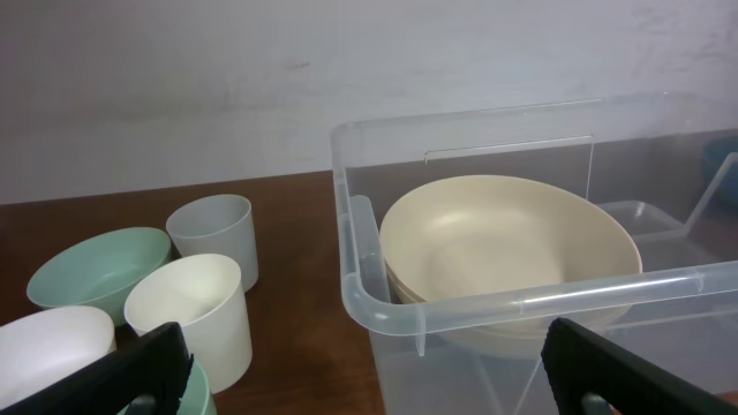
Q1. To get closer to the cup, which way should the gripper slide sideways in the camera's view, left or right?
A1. Left.

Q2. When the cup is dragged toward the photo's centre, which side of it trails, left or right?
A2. Left.

